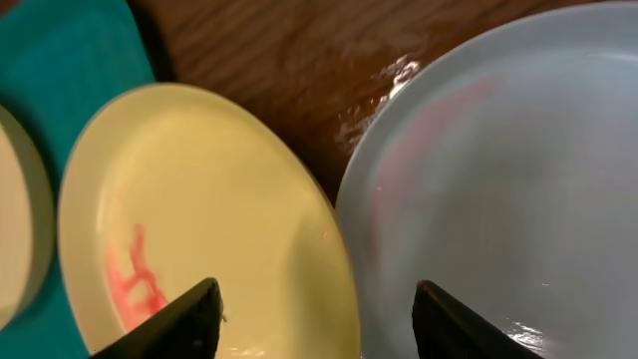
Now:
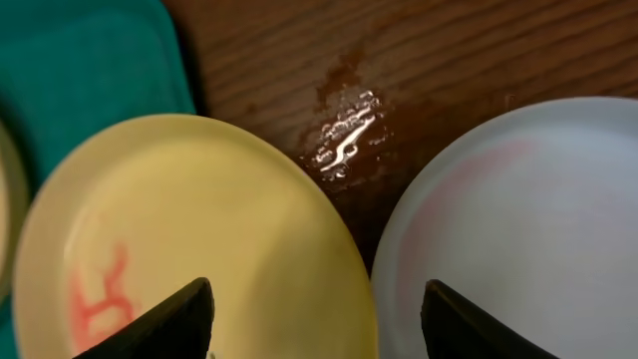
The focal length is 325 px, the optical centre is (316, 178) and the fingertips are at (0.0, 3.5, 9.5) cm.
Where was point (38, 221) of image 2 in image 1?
[68, 200]
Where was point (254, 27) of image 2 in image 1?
[209, 3]
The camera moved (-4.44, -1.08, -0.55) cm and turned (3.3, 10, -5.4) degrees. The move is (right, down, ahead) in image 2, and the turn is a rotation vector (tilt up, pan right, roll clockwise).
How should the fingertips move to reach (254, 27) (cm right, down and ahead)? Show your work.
Same point in image 1: (209, 3)
Lens distortion: small
Without the rotation = (209, 3) rotated by (-3.3, -10, 5.4) degrees = (164, 3)
Parallax in x = 164 − 254 = -90 px
Pixels from centre = 164 − 316 = -152 px
Depth = (focal length × move right − pixels from centre × move ahead) / parallax = (325 × (-4.44) − (-152) × (-0.55)) / (-90) = (-1443 − 83.6) / (-90) = -1526.6 / (-90) = 17.0 cm
Right of the camera = (x − centre x) × depth / focal length = (254 − 316) × 17.0 / 325 = -3.2 cm
Down from the camera = (y − centre y) × depth / focal length = (27 − 178) × 17.0 / 325 = -7.9 cm
From the fingertips = (right, down, depth) − fingertips = (-3.2, -7.9, 17.0) − (0.0, 3.5, 9.5) = (-3.2, -11.4, 7.5) cm
Between the fingers? no
